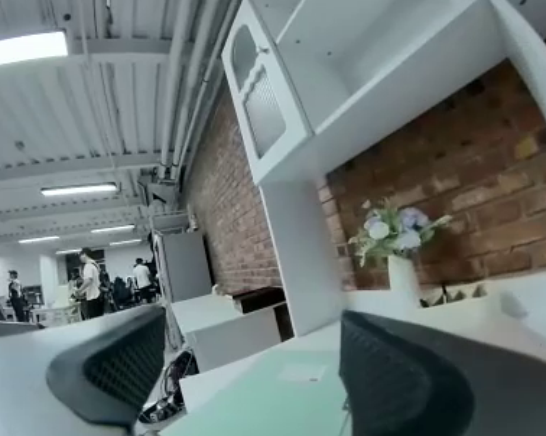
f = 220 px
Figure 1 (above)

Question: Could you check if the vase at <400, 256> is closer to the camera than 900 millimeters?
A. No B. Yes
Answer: B.

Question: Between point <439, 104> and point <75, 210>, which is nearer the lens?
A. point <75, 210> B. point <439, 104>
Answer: B.

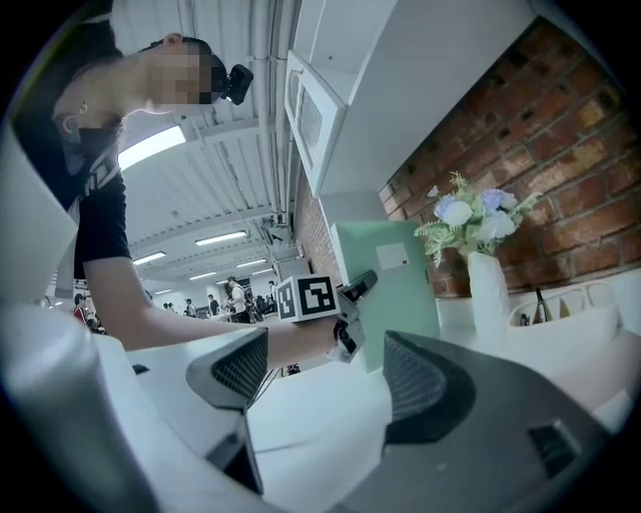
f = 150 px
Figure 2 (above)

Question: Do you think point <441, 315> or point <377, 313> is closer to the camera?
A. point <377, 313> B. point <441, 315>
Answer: A.

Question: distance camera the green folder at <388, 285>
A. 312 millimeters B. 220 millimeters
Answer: A.

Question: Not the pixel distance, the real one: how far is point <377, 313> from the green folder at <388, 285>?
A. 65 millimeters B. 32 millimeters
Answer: A.

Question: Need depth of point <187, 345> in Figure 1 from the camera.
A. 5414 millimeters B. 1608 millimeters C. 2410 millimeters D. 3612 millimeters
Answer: B.

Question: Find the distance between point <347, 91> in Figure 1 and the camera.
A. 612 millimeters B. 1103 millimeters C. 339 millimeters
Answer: A.

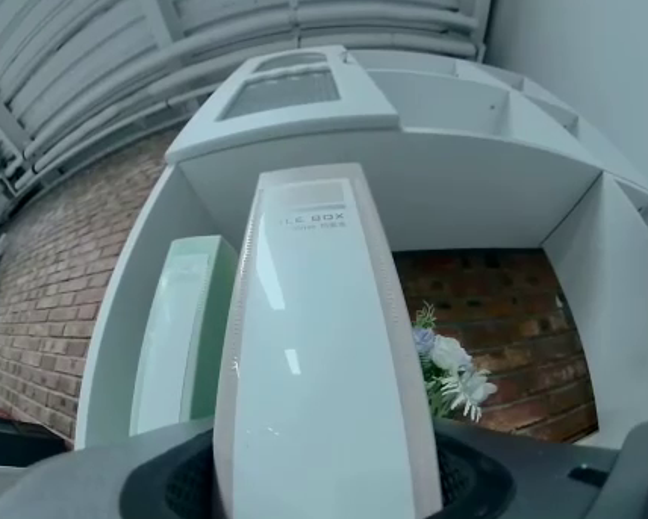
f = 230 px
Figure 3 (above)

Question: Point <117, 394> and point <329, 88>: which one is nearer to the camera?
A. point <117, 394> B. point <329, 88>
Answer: A.

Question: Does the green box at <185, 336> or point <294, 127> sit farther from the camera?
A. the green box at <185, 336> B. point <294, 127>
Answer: B.

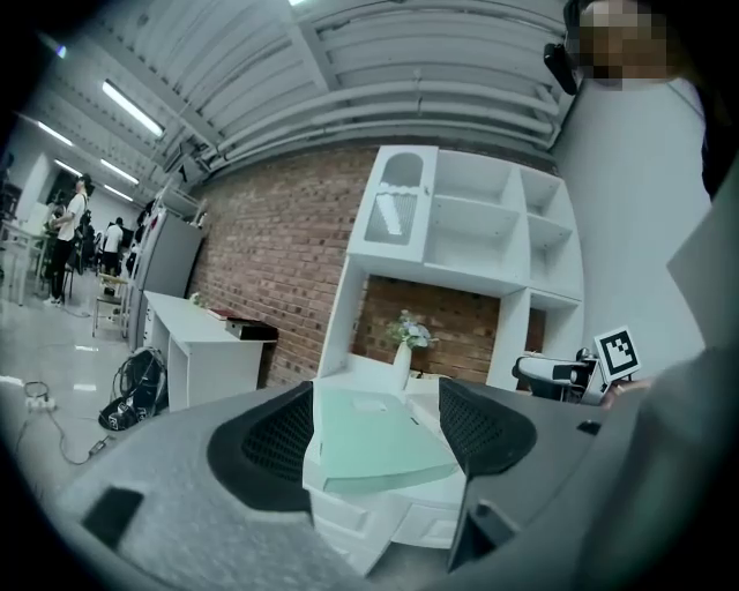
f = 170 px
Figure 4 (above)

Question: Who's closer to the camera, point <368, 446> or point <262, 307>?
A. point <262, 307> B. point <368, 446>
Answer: B.

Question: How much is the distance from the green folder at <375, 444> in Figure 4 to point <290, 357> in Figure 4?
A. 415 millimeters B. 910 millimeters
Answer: B.

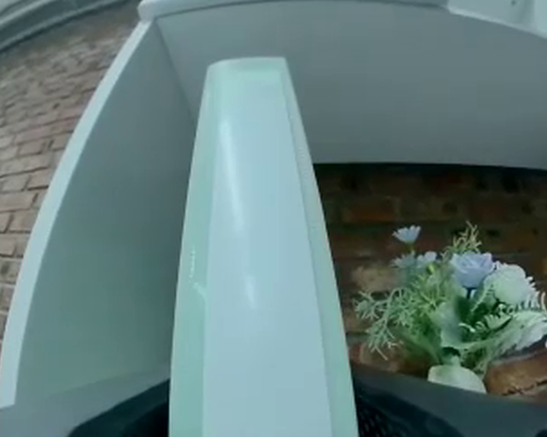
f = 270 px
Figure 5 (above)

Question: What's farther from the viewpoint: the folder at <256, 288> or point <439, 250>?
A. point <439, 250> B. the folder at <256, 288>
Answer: A.

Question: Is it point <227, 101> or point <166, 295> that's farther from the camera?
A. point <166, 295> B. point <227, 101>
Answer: A.

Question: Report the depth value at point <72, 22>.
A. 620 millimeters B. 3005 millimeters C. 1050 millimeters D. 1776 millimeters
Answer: C.

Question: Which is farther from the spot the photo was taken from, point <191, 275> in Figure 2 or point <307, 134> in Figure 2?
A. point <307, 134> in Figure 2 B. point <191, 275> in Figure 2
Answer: B.

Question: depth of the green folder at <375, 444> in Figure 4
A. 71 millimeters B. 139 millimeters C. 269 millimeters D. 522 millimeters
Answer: C.

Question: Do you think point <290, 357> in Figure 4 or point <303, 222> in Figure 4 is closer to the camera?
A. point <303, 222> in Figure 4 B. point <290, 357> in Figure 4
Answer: B.

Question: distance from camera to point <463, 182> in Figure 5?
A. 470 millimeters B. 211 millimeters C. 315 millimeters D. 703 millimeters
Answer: A.

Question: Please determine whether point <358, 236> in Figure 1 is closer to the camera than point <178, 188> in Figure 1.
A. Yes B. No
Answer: A.

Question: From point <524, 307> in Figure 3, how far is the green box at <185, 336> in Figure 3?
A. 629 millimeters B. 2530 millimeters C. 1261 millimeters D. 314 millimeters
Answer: A.

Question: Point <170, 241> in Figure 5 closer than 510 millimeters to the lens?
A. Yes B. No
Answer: A.

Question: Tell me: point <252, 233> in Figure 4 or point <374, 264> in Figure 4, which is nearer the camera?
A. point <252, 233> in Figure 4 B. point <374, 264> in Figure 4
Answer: B.

